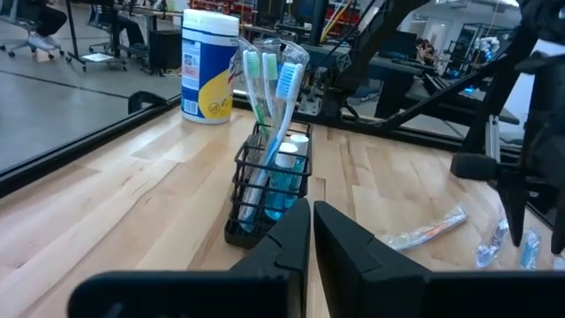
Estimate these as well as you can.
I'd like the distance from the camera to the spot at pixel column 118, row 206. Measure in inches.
14.0 inches.
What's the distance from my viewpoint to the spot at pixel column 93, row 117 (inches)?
95.1 inches.
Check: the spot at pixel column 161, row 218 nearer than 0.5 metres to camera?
Yes.
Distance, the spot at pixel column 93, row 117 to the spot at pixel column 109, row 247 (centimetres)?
260.6 centimetres.
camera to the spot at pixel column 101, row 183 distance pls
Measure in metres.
0.388 metres.
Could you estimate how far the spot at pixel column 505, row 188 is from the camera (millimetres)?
334 millimetres.
